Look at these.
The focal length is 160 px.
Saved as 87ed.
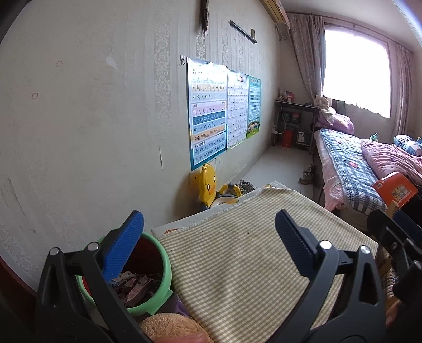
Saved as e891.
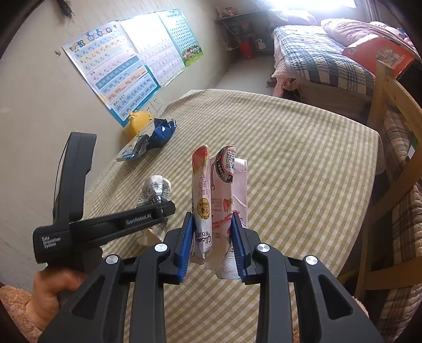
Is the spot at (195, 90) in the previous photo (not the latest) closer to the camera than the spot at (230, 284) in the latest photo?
nope

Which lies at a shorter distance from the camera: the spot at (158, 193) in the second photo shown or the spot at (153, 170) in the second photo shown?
the spot at (158, 193) in the second photo shown

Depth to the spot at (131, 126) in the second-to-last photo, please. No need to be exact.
51 cm

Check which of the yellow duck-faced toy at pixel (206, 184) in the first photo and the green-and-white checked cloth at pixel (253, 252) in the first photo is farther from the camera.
the yellow duck-faced toy

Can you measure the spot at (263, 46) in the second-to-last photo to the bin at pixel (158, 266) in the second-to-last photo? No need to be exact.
207 cm

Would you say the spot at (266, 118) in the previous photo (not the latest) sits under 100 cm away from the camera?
nope

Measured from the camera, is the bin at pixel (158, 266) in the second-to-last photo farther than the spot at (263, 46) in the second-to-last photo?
nope

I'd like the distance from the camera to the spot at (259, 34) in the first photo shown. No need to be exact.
127 cm

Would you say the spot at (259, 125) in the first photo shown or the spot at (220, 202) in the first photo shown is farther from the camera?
the spot at (259, 125) in the first photo shown

